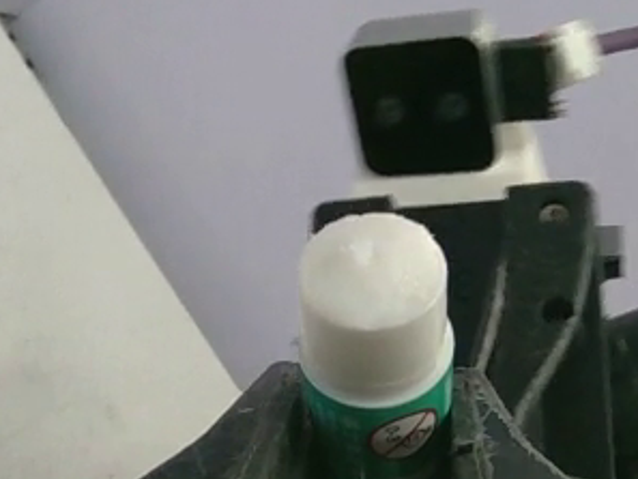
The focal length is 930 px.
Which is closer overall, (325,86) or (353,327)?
(353,327)

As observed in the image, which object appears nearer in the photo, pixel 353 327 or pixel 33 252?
pixel 353 327

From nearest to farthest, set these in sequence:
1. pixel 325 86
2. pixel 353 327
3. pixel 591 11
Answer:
1. pixel 353 327
2. pixel 591 11
3. pixel 325 86

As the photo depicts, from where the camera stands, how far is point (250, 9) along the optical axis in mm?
866

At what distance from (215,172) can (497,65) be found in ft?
2.116

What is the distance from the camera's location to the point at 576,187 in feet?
0.766

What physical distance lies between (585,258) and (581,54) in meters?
0.085

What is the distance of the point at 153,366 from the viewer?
2.446ft

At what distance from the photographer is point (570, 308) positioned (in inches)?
8.21

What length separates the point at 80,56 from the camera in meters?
0.916

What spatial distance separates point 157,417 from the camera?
70.7cm

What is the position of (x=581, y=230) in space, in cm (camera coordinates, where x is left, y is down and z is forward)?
(-6.5, -0.2, 22.3)

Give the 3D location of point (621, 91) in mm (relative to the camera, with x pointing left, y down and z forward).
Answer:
(-268, -130, 801)

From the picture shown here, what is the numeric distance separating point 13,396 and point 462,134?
0.423 m

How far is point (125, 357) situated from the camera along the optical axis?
0.720 meters

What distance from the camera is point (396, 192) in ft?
0.896

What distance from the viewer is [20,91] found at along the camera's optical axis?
82.3cm

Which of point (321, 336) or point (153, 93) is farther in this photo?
point (153, 93)

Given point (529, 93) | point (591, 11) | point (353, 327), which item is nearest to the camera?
point (353, 327)

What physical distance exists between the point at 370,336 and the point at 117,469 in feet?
1.866

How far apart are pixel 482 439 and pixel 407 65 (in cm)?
16.9

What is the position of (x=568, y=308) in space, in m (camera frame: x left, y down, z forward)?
(-0.058, 0.016, 0.209)

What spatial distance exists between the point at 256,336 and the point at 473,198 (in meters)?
0.643
